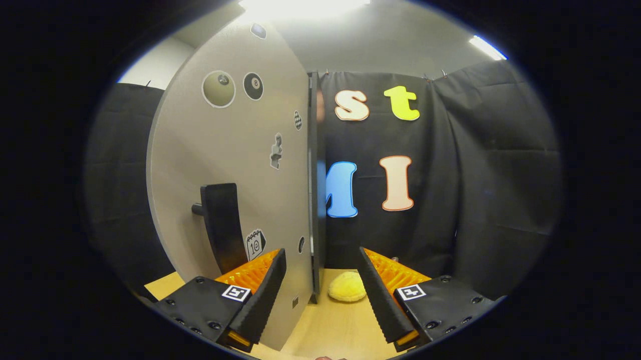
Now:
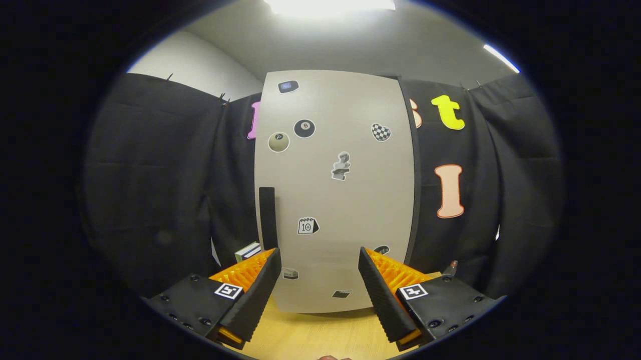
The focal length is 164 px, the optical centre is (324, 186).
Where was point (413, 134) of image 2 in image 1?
[310, 126]
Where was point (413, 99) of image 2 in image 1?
[362, 91]
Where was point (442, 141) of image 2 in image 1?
[392, 132]
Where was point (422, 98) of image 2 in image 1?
[374, 90]
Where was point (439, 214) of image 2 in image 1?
[384, 206]
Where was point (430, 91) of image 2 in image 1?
[385, 83]
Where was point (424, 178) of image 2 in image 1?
[365, 169]
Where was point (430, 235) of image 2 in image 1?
[375, 228]
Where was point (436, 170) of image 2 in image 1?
[381, 161]
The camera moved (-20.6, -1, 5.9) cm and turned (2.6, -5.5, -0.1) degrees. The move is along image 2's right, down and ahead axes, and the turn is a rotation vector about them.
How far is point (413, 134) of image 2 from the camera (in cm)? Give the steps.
Same point in image 1: (310, 126)
Lens distortion: too large to triangulate
Depth ≈ 32.7 cm
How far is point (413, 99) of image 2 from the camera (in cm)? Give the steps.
Same point in image 1: (362, 91)
Lens distortion: too large to triangulate
Depth ≈ 69.0 cm
